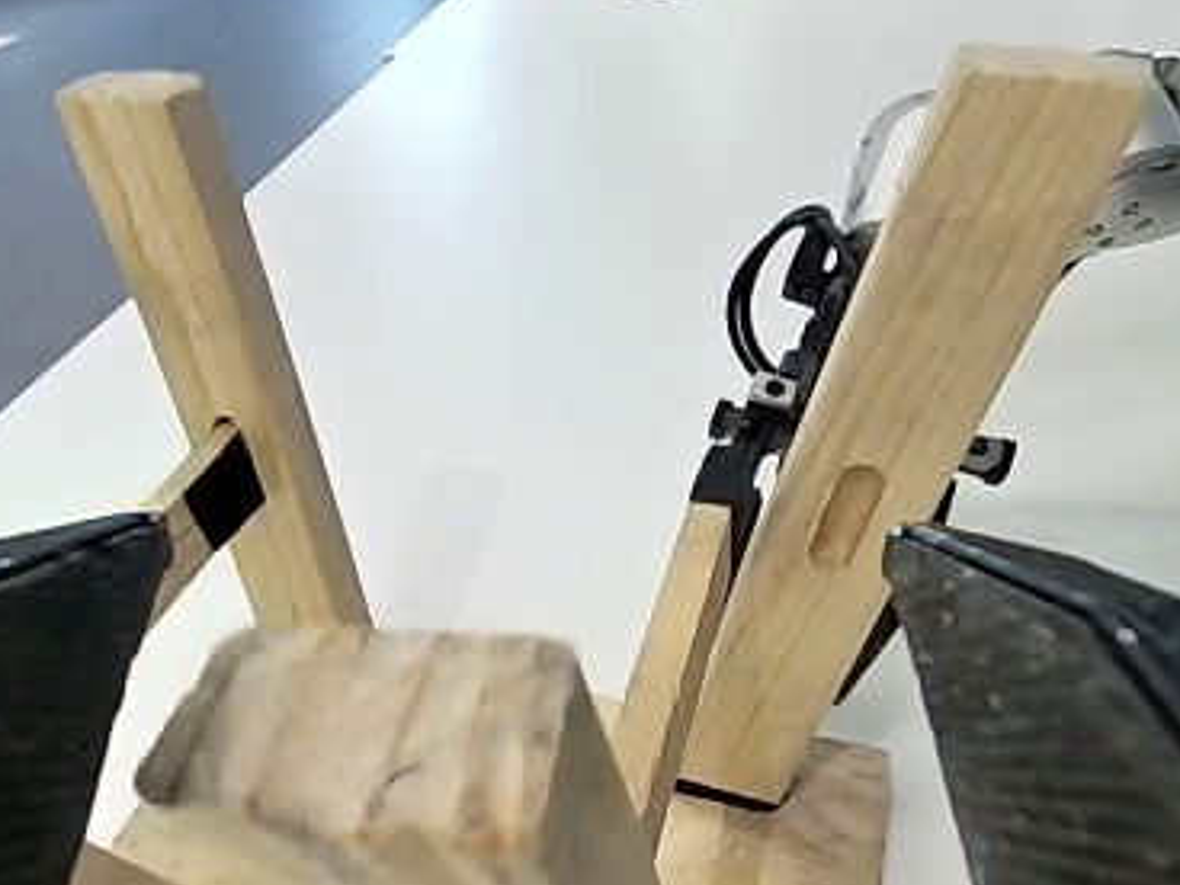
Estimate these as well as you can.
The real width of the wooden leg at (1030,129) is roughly 3 cm.
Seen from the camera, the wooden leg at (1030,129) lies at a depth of 17 cm.
